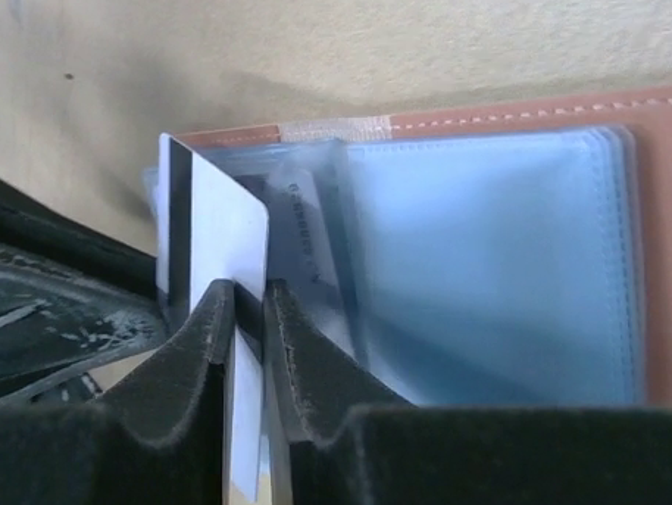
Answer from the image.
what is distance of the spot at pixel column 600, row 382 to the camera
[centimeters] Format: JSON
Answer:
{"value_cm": 11.4}
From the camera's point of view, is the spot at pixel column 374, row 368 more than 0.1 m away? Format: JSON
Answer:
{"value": true}
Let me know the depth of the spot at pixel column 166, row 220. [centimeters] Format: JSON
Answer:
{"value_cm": 16.6}
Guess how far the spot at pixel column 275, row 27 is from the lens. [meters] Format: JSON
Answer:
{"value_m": 0.159}
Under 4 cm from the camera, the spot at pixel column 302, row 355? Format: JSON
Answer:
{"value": false}
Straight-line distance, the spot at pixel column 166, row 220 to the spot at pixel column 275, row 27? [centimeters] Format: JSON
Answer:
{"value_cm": 5.7}
